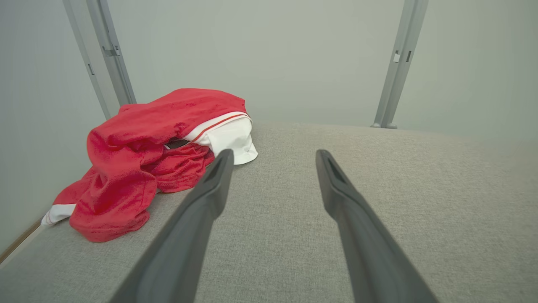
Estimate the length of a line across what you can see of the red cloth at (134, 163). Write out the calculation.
True span ≈ 26.9 cm
Edge pixels: (71, 213), (225, 93)
Apparent span = √((225 - 71)² + (213 - 93)²) = 195 px
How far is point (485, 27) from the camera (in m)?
0.578
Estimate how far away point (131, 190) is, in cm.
22.9
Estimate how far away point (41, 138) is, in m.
0.516
